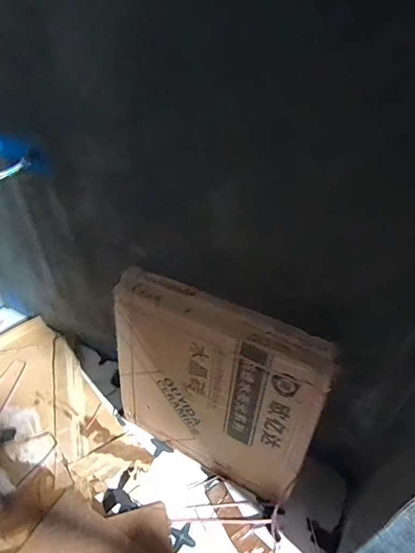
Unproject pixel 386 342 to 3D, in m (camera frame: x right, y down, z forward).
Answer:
(0.385, 0.142, 0.853)

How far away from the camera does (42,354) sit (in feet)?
5.39

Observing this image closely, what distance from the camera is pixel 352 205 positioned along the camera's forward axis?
666mm

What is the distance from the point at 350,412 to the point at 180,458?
2.007 ft

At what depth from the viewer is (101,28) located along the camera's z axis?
0.75 metres

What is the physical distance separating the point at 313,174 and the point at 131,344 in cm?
76.3

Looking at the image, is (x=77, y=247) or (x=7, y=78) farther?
(x=77, y=247)

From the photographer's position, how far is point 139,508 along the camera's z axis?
1244 mm

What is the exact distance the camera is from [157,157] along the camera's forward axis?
892mm

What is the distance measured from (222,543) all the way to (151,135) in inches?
46.23

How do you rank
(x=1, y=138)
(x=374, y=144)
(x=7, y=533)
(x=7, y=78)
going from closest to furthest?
(x=374, y=144)
(x=7, y=78)
(x=1, y=138)
(x=7, y=533)

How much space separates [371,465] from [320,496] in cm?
26.5

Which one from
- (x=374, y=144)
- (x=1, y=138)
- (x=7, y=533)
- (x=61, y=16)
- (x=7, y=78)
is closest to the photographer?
(x=374, y=144)

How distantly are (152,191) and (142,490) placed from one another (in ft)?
3.11

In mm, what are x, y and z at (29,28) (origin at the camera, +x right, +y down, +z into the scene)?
(-381, -531, 845)

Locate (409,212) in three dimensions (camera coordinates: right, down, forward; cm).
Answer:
(30.8, -9.8, 60.3)

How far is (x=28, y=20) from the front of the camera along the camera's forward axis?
832 mm

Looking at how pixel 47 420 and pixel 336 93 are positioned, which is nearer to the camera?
pixel 336 93

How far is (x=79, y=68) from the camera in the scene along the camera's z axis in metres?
0.84

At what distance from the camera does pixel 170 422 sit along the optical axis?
132.5 cm

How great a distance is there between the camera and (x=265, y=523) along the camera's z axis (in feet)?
3.92

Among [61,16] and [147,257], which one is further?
[147,257]

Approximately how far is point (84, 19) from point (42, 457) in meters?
1.32
